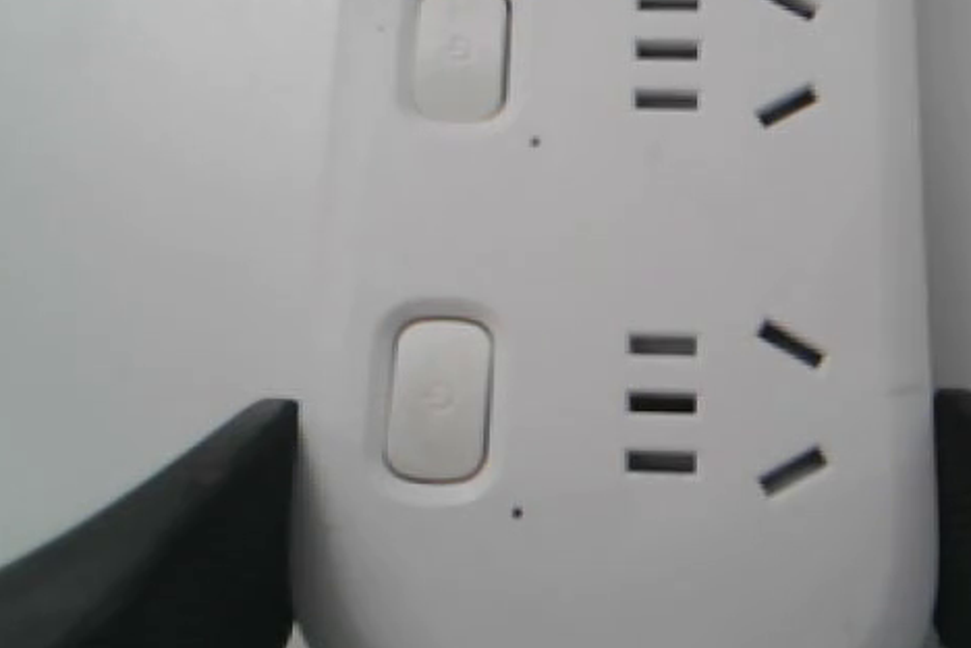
In camera coordinates, the power strip at x=615, y=482 has a depth of 4 inches.
In my own camera frame, to point at the power strip at x=615, y=482 I have to go up.
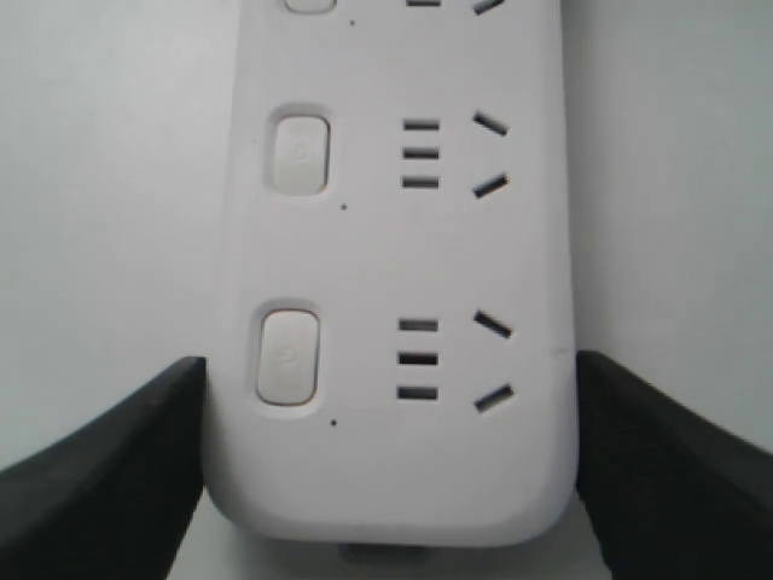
In camera coordinates, the power strip at x=390, y=404 has a depth of 4 inches.
In my own camera frame, to point at the power strip at x=390, y=404 I have to go up.
